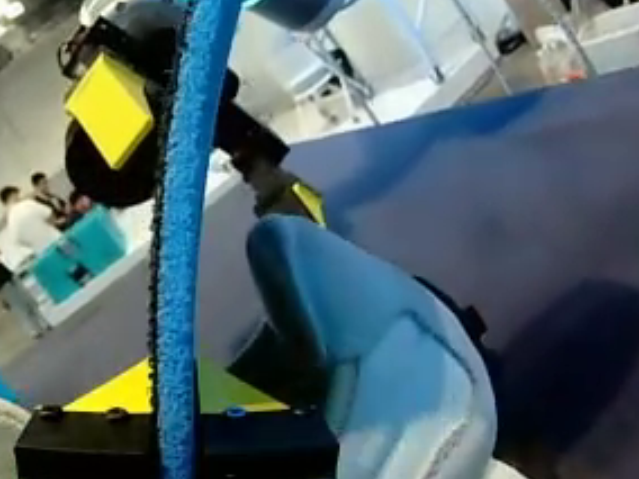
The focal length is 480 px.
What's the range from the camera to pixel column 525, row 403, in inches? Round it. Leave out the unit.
7
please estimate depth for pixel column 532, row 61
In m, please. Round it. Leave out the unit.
2.59
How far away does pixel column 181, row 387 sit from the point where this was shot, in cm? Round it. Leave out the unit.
8
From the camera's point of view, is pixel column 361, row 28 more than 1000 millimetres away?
Yes
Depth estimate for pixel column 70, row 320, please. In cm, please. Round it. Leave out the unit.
80
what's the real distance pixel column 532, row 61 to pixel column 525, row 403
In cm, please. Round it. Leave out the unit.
295
